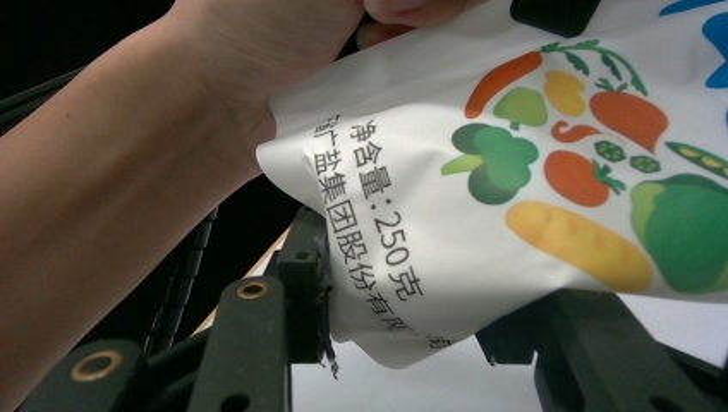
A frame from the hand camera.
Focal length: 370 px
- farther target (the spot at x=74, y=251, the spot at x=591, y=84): spot at x=74, y=251
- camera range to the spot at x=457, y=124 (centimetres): 7.8
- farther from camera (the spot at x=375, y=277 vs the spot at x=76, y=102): spot at x=76, y=102
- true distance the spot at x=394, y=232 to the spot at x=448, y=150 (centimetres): 2.0
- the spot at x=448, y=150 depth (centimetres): 7.5
